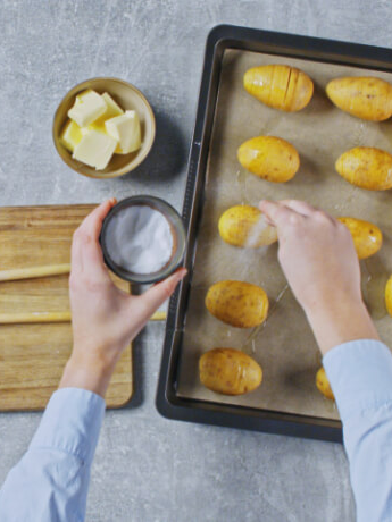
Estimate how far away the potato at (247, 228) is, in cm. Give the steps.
Edge pixels: (217, 227), (274, 227)
Real size ~ 8.9 cm
Apparent size = 274 - 217 = 57 px
Focal length ~ 560 px
Depth = focal length * real size / apparent size = 560 * 8.9 / 57 = 87.4 cm
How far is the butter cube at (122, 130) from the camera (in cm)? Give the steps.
Edge pixels: (118, 115), (134, 152)
Real size ~ 6.4 cm
Apparent size = sqrt((134 - 118)**2 + (152 - 115)**2) = 40 px
Depth = focal length * real size / apparent size = 560 * 6.4 / 40 = 89.6 cm
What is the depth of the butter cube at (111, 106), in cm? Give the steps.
Edge pixels: (105, 91), (113, 117)
Real size ~ 4.3 cm
Apparent size = sqrt((113 - 105)**2 + (117 - 91)**2) = 27 px
Depth = focal length * real size / apparent size = 560 * 4.3 / 27 = 89.2 cm
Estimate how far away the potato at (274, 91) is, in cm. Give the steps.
Edge pixels: (243, 73), (312, 97)
Real size ~ 11.2 cm
Apparent size = sqrt((312 - 243)**2 + (97 - 73)**2) = 73 px
Depth = focal length * real size / apparent size = 560 * 11.2 / 73 = 85.9 cm
